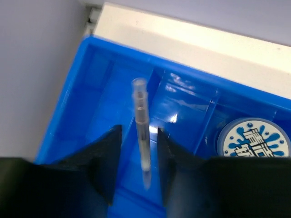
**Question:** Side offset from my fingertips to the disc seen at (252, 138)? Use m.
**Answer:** Right 0.109 m.

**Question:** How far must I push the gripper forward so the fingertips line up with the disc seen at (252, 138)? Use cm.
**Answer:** 0.7 cm.

